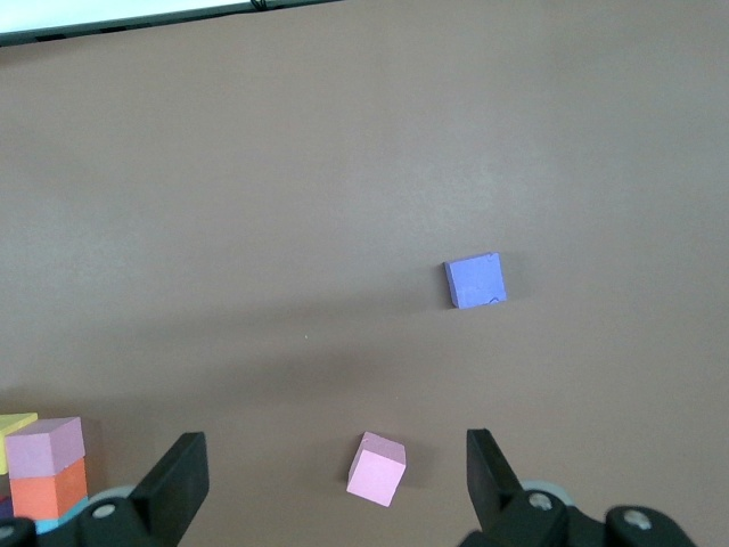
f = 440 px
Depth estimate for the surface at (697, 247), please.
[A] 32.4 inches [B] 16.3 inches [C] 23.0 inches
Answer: [C]
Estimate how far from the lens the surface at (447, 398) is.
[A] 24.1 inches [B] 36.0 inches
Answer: [A]
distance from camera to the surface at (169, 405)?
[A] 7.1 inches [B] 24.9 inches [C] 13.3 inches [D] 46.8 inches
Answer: [B]
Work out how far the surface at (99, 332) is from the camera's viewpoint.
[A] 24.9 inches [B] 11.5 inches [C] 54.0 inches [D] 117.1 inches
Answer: [A]
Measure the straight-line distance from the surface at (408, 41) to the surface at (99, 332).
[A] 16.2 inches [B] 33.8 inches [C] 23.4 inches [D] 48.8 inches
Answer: [C]
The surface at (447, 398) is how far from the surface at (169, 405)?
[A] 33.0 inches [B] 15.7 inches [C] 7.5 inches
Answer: [B]
